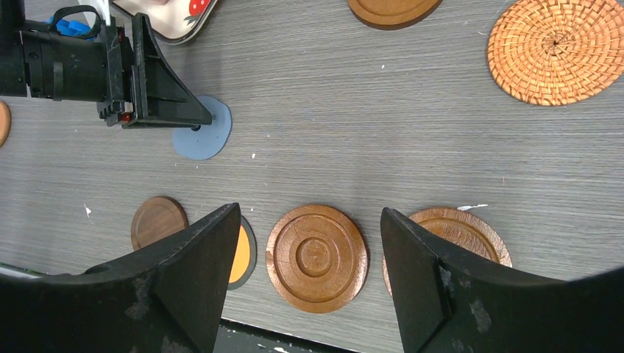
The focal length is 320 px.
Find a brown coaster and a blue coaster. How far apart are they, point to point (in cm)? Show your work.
Brown coaster: pixel (317, 257), depth ≈ 32.9 cm
Blue coaster: pixel (198, 145), depth ≈ 39.8 cm
Offset in the image plane ≈ 19.3 cm
Depth offset = 39.8 - 32.9 = 6.9 cm
Distance = sqrt(offset in the image plane^2 + depth offset^2) = sqrt(19.3^2 + 6.9^2) = 20.5 cm
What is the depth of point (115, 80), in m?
0.294
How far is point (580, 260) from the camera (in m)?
0.258
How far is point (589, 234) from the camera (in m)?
0.258
